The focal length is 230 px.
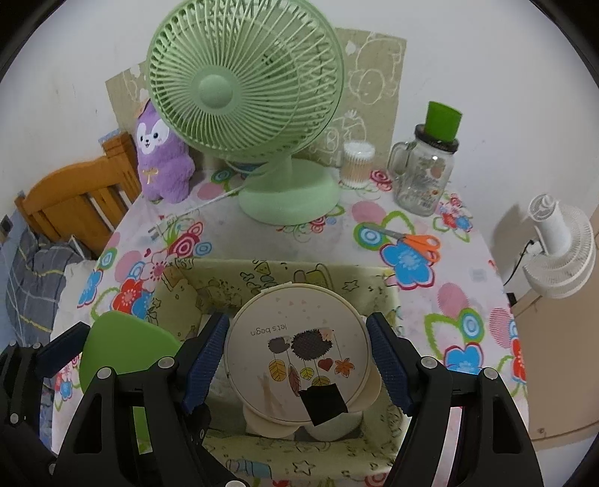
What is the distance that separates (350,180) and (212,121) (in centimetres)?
26.9

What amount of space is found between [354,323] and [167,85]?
26.8 cm

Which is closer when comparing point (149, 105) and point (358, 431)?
point (358, 431)

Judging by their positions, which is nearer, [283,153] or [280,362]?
[280,362]

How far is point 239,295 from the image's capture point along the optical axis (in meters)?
0.210

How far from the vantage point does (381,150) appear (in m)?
0.411

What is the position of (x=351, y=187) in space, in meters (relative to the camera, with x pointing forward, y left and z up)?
(0.398, -0.098, 0.125)

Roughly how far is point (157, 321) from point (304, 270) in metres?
0.130

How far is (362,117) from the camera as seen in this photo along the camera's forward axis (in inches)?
14.16

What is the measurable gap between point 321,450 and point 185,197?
0.445m

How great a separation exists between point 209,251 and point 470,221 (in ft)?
1.506

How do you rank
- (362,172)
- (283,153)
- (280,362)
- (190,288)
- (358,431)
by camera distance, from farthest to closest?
1. (362,172)
2. (283,153)
3. (190,288)
4. (358,431)
5. (280,362)

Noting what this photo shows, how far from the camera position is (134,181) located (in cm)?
43.0

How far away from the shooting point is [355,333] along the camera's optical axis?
10.9cm

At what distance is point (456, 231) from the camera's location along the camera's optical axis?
1.082 feet

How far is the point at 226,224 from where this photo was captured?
0.350 metres

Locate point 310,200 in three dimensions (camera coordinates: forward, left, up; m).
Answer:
(0.349, -0.019, 0.087)

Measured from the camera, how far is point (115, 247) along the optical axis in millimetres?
334

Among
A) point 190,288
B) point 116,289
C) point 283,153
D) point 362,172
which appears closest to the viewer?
point 190,288

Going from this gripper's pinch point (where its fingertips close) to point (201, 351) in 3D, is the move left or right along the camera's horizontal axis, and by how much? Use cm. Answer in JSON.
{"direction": "left", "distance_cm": 4.0}

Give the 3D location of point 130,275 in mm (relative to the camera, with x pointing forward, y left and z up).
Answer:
(296, 265, -29)

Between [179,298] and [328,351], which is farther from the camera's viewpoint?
[179,298]

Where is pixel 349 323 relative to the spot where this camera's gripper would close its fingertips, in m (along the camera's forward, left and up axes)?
(-0.017, -0.025, 0.003)

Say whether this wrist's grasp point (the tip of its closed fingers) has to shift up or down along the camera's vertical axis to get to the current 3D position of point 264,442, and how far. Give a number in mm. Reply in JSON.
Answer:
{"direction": "down", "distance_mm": 113}

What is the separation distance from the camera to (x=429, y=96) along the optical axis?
29.9 centimetres

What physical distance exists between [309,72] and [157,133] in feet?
1.023

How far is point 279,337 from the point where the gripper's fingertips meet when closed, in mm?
23
